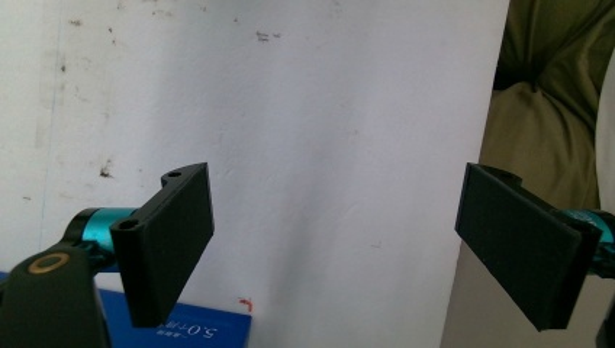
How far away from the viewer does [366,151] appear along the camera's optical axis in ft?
0.726

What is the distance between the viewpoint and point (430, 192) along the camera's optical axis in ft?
0.735

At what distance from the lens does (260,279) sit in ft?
0.753

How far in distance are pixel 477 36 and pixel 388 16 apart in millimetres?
63

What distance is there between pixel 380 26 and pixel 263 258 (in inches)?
7.15

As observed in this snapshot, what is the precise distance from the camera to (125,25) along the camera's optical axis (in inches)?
8.33

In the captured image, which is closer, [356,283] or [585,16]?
[356,283]

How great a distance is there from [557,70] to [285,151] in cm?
35.7

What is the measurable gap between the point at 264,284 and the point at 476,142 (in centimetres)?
18.3

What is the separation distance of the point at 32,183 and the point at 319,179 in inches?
8.00

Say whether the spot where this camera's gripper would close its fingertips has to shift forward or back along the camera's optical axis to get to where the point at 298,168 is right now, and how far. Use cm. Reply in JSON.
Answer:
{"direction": "forward", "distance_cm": 10.9}

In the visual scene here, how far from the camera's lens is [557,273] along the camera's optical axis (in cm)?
6.8

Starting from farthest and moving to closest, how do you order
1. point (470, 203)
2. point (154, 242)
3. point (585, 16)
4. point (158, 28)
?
1. point (585, 16)
2. point (158, 28)
3. point (470, 203)
4. point (154, 242)

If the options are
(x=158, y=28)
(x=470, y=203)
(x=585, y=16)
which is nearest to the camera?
(x=470, y=203)

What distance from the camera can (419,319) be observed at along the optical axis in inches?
9.18

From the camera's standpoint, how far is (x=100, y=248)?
0.238 ft

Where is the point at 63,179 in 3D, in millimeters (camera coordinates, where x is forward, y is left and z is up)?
(221, 173, -4)

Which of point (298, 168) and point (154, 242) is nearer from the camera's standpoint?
point (154, 242)

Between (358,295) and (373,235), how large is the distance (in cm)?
4.6

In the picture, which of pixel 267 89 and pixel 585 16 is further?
pixel 585 16

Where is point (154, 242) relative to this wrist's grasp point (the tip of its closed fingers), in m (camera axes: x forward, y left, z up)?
(-0.046, 0.043, -0.007)

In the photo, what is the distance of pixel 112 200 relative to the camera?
223mm

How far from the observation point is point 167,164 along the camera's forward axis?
22.1 cm

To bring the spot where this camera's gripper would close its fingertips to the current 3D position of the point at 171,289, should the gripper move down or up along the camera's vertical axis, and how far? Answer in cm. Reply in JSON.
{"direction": "down", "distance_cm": 2.0}

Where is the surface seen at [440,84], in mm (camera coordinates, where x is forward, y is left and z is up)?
(217, -92, 62)

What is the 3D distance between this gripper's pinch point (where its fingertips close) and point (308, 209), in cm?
11.3

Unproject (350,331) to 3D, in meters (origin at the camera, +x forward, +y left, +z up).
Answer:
(0.234, -0.032, -0.117)
